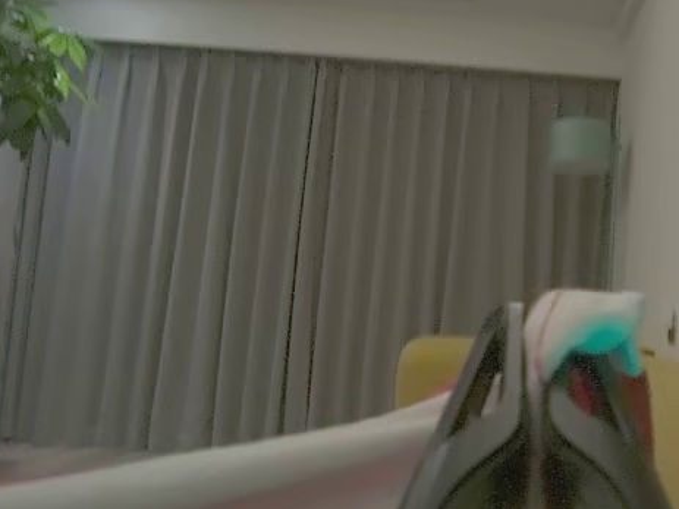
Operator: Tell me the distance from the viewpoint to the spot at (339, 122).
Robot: It's about 3.86 m away.
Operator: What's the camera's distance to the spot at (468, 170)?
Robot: Around 3.70 m.
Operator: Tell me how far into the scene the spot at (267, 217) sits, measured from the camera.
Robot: Depth: 3.87 m.
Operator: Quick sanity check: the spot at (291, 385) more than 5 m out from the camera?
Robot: No.
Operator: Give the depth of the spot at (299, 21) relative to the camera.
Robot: Approximately 3.90 m.
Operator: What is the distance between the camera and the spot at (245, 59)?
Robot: About 3.99 m from the camera.
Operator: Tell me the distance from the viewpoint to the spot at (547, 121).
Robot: About 3.64 m from the camera.
